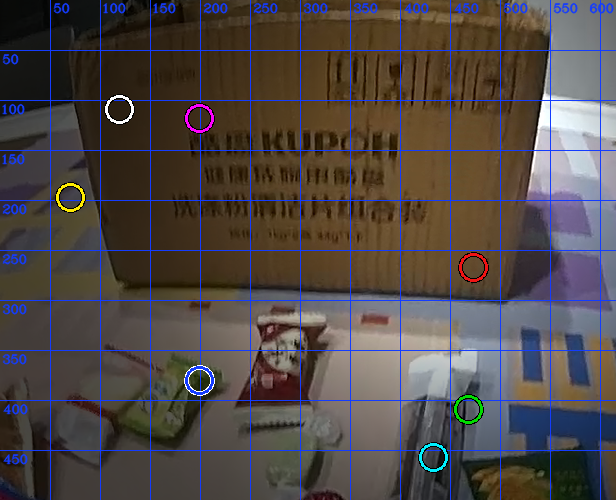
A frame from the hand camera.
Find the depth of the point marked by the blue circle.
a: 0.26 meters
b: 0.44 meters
a
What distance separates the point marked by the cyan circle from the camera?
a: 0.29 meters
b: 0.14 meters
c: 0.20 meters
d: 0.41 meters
c
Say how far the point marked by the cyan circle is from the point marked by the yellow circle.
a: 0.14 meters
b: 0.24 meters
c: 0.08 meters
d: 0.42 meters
d
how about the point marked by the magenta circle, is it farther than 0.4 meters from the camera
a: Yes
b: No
b
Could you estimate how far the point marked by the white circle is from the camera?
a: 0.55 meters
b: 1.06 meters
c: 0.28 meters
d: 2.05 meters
c
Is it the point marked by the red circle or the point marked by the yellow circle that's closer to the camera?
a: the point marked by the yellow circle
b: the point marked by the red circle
b
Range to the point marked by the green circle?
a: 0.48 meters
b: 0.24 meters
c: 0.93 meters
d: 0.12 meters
b
